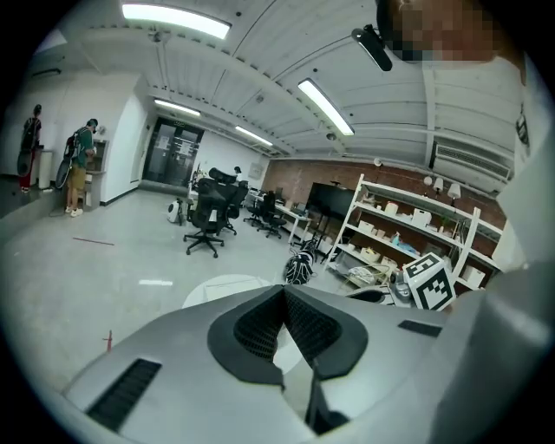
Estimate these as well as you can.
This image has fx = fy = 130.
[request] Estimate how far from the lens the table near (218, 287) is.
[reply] 44 cm
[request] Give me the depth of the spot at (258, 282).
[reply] 56 cm
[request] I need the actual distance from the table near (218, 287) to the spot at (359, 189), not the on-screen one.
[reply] 253 cm
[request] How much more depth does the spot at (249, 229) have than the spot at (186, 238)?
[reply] 145 cm
